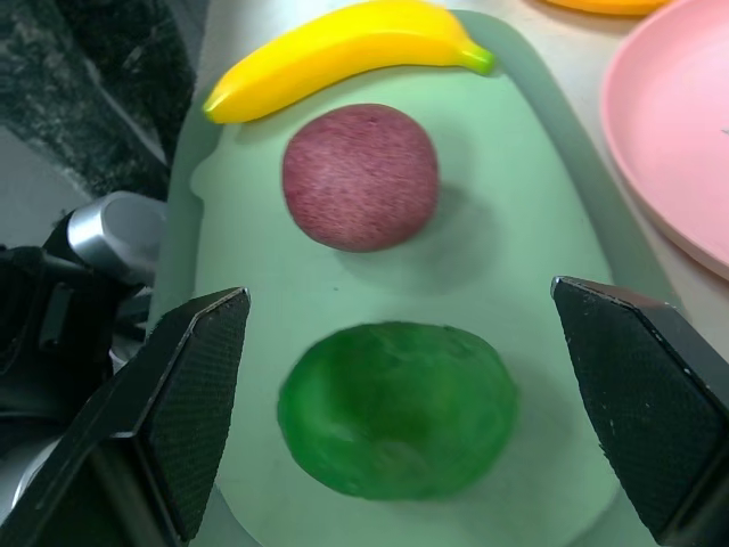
Input: Distance of the spot at pixel [178, 467] relative to the green fruit near [395, 410], in cm? Digits only.
Output: 6
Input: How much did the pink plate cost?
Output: Can't tell from the photo.
Input: I'd like the distance from the camera to the green fruit near [395, 410]. Measure in cm. Digits only.
Output: 12
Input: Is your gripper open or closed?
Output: Open.
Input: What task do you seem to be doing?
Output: I seem to be reaching down to pick up the green object from the tray.
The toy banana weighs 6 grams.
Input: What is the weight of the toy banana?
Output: 6 grams.
